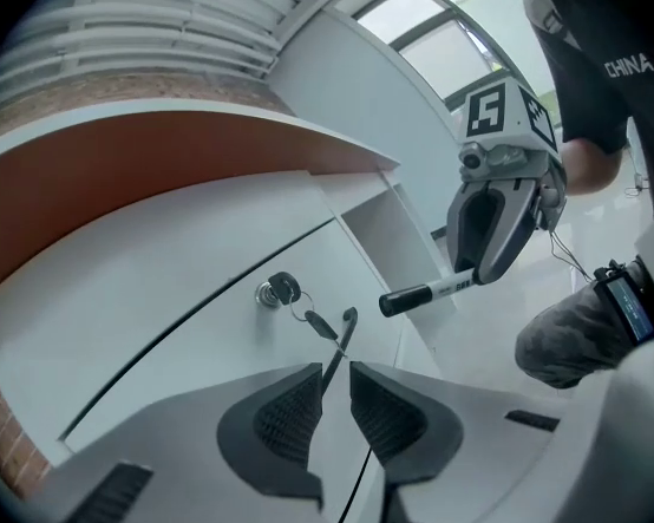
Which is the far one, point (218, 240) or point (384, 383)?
point (218, 240)

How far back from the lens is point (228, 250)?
11.9 centimetres

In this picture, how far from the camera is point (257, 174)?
17.7 centimetres

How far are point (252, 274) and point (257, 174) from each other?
11.7 centimetres

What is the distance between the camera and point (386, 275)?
82.5 centimetres

